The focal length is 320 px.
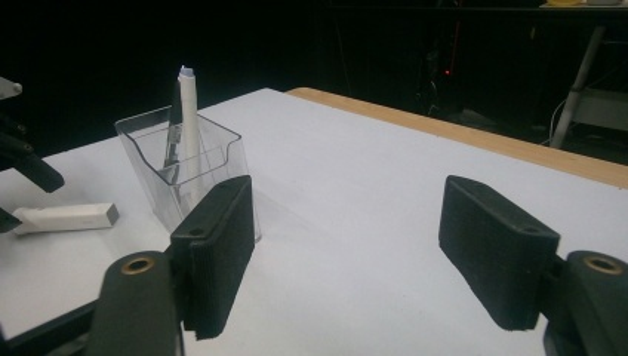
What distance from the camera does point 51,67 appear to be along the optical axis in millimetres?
868

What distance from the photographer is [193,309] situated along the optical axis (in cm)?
6.9

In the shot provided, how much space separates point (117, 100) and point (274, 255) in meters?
0.980

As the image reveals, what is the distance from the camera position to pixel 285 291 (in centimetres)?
24.3

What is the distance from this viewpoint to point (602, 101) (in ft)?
4.215

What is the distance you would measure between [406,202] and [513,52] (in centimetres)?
163.8

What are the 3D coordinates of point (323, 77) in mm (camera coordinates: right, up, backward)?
(50, 490, -1559)

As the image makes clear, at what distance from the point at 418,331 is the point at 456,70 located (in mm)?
2018

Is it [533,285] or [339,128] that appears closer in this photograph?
[533,285]

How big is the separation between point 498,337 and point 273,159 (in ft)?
0.998

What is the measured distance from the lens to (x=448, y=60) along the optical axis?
75.54 inches

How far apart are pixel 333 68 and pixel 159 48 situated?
0.787 metres

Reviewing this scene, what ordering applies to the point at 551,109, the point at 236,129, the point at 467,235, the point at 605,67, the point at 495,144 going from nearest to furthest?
the point at 467,235
the point at 495,144
the point at 236,129
the point at 605,67
the point at 551,109

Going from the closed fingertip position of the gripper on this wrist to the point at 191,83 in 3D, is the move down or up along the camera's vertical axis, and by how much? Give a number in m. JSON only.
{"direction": "up", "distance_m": 0.091}

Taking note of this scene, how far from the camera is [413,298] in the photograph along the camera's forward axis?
228mm

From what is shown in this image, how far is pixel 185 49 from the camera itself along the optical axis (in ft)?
3.687

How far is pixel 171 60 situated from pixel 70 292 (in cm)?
102.0

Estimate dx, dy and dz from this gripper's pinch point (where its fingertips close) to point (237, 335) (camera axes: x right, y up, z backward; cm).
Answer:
(-6.0, -9.7, -10.2)

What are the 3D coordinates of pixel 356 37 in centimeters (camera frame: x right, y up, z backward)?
(19.9, 65.2, -148.3)

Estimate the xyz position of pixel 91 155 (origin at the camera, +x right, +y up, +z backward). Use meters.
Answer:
(-0.324, 0.035, -0.465)

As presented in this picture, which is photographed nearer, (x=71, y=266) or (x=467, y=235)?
(x=467, y=235)

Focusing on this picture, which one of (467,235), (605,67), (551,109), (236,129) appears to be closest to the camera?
(467,235)

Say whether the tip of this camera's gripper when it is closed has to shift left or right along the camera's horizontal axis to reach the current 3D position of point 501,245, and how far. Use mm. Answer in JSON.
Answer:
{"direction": "right", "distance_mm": 33}

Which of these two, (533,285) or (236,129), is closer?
(533,285)

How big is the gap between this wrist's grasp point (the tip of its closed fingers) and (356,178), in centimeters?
25.8

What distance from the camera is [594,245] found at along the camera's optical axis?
253 mm

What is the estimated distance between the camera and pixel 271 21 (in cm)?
136.4
